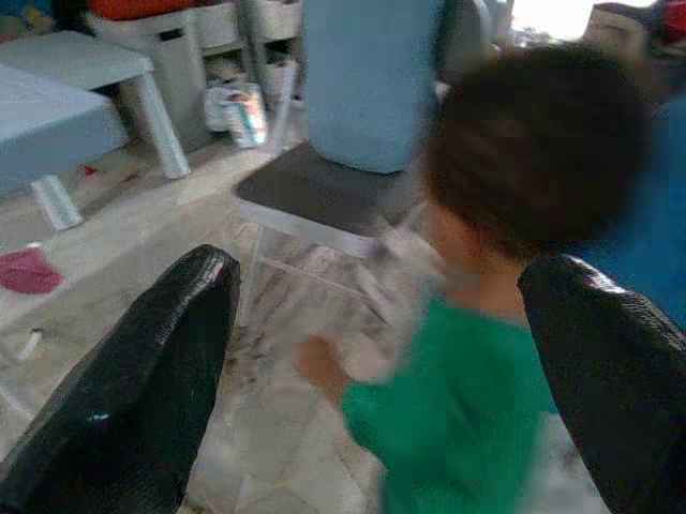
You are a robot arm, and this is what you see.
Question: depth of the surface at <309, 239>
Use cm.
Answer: The depth is 79.1 centimeters.

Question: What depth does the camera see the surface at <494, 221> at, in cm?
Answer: I'd estimate 30.2 centimeters.

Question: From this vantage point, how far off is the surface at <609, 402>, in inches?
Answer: Its depth is about 2.9 inches.

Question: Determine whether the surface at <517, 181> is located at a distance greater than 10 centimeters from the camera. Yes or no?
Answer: Yes.

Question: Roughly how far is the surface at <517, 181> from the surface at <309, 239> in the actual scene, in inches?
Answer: Around 21.2 inches.

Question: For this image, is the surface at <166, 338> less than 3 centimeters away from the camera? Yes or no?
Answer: No.

